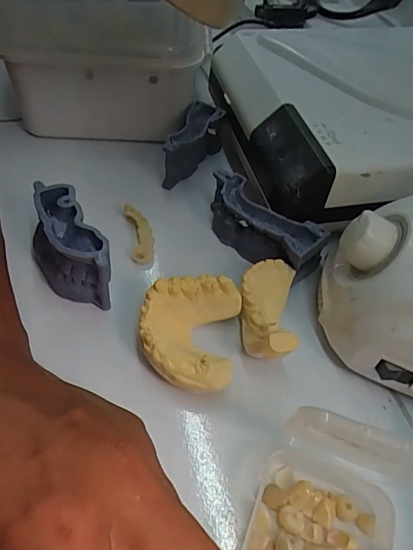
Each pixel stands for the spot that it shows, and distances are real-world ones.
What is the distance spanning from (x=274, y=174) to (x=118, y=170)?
5.15 inches

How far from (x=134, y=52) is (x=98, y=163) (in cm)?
8.9

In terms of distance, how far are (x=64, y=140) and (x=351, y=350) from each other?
26.8 cm

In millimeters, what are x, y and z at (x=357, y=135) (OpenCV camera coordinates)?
(93, -86, 260)

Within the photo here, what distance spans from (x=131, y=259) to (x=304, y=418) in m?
0.16

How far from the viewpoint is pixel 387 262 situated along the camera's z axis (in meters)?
0.21

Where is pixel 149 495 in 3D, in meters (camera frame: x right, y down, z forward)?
(-0.019, 0.075, 0.142)

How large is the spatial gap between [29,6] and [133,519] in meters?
0.30

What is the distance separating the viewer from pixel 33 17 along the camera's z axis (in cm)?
27.2

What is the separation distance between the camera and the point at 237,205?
0.27 m

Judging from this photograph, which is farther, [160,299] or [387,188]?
[387,188]

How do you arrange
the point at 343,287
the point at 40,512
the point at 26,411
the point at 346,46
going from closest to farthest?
1. the point at 40,512
2. the point at 26,411
3. the point at 343,287
4. the point at 346,46

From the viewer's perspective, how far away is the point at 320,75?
0.29m

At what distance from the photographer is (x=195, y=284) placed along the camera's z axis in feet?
0.76

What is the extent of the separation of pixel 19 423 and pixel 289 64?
0.28 meters

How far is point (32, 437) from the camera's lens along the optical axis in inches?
5.50

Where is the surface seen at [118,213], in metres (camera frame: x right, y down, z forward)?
(-0.062, -0.044, 0.299)

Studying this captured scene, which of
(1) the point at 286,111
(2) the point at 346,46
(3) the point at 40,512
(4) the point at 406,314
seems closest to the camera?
(3) the point at 40,512

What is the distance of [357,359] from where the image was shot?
0.22 m

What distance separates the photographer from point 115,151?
1.112 ft

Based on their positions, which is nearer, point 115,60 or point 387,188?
point 387,188

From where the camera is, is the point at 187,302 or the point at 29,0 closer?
the point at 187,302

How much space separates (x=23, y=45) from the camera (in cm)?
27.6
